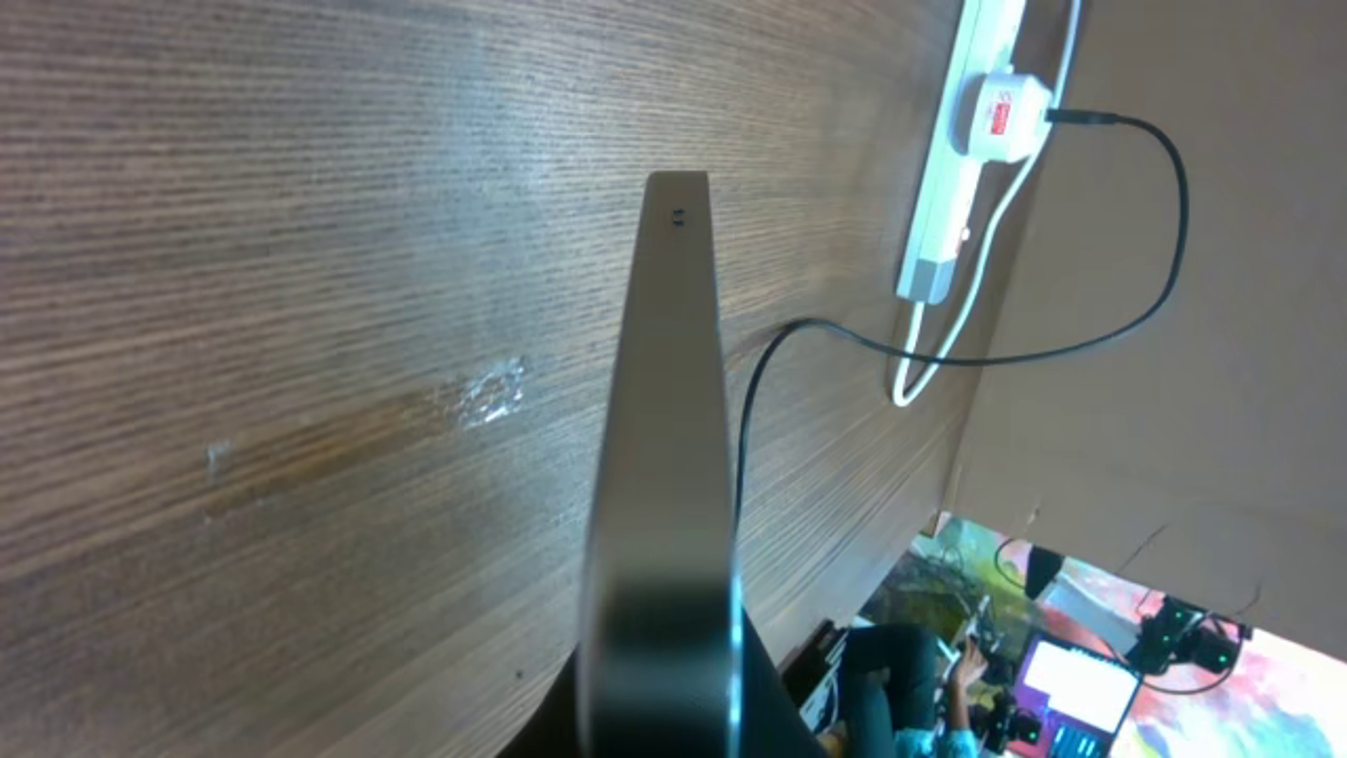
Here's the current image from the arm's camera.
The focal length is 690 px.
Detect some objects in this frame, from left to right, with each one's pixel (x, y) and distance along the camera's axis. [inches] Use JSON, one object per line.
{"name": "white power strip", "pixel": [988, 32], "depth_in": 15.6}
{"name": "white power adapter", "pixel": [1009, 123], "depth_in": 15.7}
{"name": "laptop", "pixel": [1082, 697], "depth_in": 83.2}

